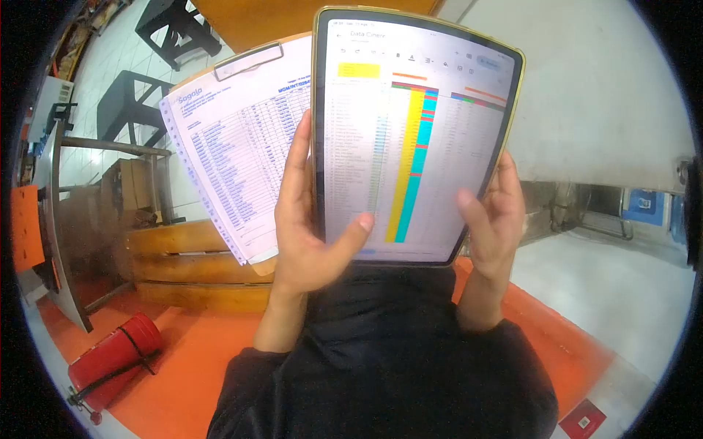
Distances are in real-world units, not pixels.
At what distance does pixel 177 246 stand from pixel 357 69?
2.480ft

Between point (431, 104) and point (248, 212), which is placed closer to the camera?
point (431, 104)

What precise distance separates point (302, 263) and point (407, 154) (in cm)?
12.8

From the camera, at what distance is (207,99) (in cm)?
21.6

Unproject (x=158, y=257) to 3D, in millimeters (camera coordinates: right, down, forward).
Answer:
(-704, 154, 557)

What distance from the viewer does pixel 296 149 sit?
0.548 feet

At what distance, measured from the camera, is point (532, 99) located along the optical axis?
0.423m

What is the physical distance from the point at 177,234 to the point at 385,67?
0.741 m

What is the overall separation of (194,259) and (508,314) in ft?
3.268

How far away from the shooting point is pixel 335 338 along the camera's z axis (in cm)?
29.3

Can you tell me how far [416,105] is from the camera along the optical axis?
15.2cm

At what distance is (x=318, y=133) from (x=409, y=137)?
0.071 m

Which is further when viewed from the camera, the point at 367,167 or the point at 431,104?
the point at 367,167

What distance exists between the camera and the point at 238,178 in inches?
11.10

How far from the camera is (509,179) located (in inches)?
6.86

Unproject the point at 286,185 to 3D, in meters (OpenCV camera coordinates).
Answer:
(-0.057, -0.023, 0.174)

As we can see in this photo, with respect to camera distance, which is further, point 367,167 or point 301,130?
point 367,167

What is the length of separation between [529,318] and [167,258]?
114.8 centimetres

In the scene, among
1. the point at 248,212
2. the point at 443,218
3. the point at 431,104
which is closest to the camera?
the point at 431,104

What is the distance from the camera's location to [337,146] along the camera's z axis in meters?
0.174

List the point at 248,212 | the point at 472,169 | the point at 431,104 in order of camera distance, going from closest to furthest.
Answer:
1. the point at 431,104
2. the point at 472,169
3. the point at 248,212

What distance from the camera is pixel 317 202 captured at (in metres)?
0.207

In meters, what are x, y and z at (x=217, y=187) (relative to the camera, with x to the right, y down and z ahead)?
(-0.197, -0.038, 0.273)
